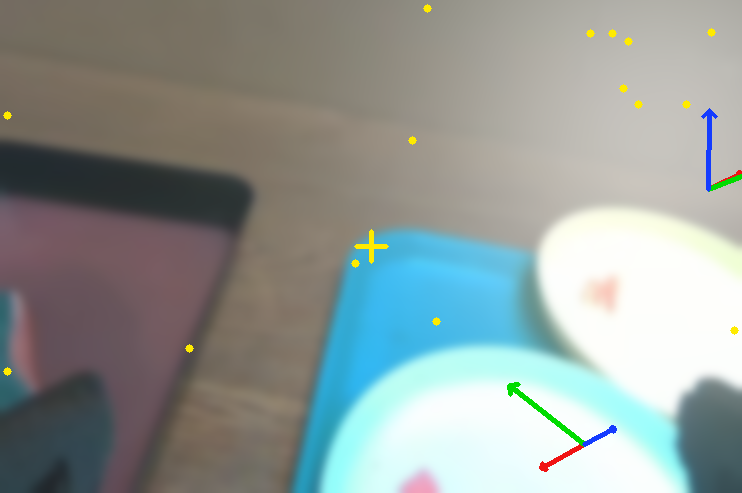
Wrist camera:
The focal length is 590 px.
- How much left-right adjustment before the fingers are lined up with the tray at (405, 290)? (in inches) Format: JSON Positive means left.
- {"left_in": -0.2}
